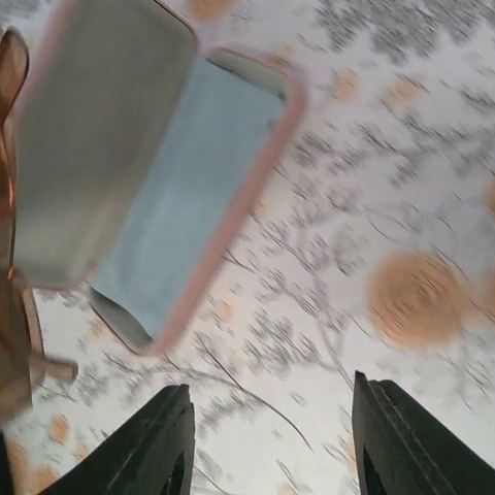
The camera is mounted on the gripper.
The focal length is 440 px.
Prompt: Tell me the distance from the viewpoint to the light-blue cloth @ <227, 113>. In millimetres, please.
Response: 246 millimetres

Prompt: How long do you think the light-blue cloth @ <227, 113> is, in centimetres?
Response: 14.9 centimetres

